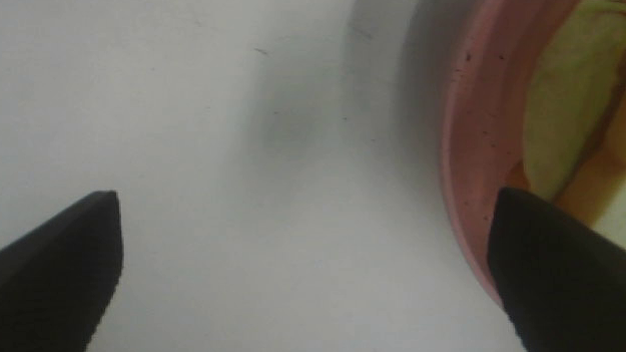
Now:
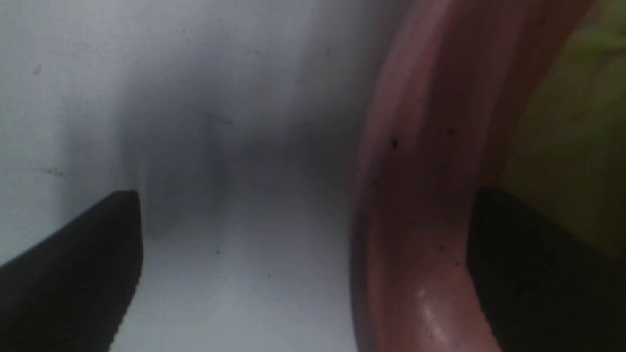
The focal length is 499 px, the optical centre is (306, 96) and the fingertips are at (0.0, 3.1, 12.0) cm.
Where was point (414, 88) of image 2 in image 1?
[484, 26]
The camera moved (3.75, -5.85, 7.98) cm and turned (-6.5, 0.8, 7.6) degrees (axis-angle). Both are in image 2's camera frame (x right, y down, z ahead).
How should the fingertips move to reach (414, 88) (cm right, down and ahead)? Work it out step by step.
Match in image 1: (484, 26)
Lens distortion: small
Corrected for the turn = (484, 26) rotated by (6.5, -0.8, -7.6) degrees = (466, -55)
Disparity in y = -55 - 88 = -143 px
Pixels from centre = -55 - 96 = -151 px
Depth = (focal length * move down - pixels from centre * move ahead) / disparity = (499 * (-5.85) - (-151) * 7.98) / (-143) = (-2919.15 - (-1204.98)) / (-143) = -1714.17 / (-143) = 12.0 cm
Right of the camera = (x - centre x) * depth / focal length = (414 - 306) * 12.0 / 499 = 2.6 cm
Down from the camera = (y - centre y) * depth / focal length = (88 - 96) * 12.0 / 499 = -0.2 cm
From the fingertips = (right, down, depth) - fingertips = (2.6, -0.2, 12.0) - (0.0, 3.1, 12.0) = (2.6, -3.3, 0.0) cm
Is that point where the fingertips would close? no
